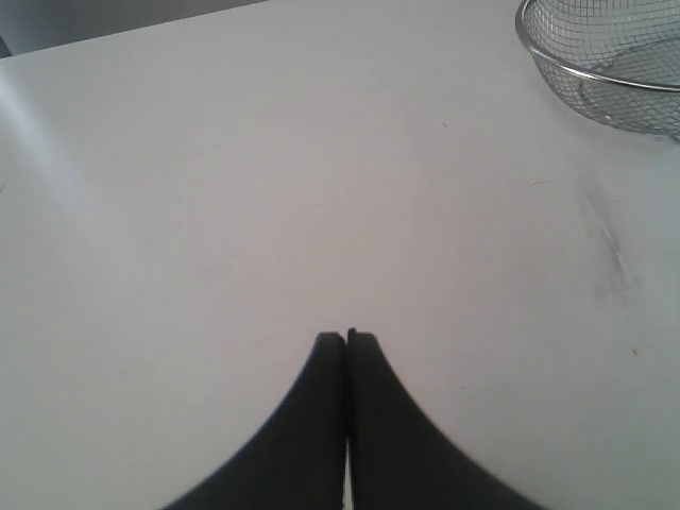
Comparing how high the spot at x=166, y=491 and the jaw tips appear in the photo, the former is lower.
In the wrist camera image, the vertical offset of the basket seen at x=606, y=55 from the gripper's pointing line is 2 in up.
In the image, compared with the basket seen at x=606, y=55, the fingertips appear lower.
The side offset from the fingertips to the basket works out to 8 in to the right.
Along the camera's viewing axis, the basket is 17 in out.
